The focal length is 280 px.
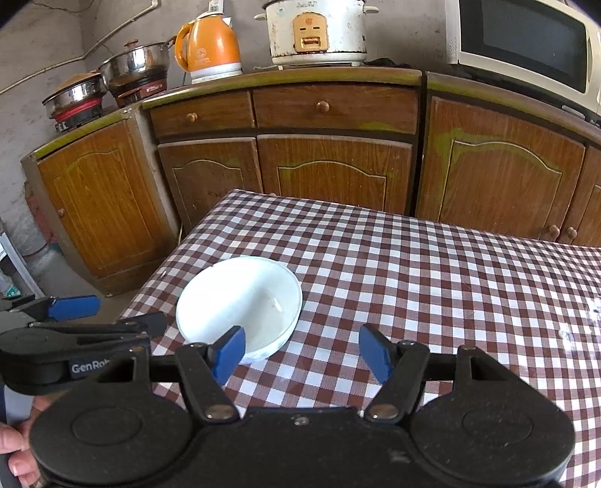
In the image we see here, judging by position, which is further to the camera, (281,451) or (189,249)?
(189,249)

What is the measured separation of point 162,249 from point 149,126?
46.1 centimetres

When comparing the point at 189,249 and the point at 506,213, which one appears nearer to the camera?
the point at 189,249

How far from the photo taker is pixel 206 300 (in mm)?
295

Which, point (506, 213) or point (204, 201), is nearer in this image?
point (506, 213)

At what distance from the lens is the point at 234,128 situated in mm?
627

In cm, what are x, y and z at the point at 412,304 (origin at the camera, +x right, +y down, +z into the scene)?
(13.7, 5.2, 32.5)

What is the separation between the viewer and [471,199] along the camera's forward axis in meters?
0.507

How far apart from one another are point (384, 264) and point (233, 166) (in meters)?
0.508

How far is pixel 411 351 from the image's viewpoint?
0.281 feet

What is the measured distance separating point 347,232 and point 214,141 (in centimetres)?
46.7

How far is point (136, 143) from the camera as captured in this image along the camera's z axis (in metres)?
0.708

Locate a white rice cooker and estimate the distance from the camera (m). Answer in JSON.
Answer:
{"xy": [317, 32], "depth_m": 0.486}

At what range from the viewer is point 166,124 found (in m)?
0.679

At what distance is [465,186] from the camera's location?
1.625 ft

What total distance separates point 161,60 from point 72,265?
1051 mm

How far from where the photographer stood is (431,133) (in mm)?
467

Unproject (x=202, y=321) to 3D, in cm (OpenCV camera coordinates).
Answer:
(-10.5, 6.4, 28.0)
